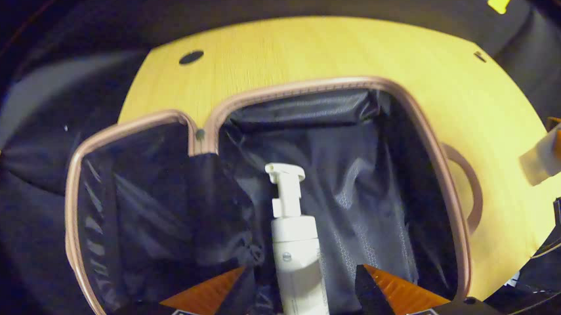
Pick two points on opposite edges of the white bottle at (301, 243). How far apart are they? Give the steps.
Physical size ≈ 3.7 cm
Endpoints: (273, 247), (318, 241)
Apparent size = sqrt((318 - 273)^2 + (247 - 241)^2) = 45 px
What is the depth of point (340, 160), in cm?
23.7
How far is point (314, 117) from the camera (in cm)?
22.2
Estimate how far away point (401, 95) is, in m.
0.202
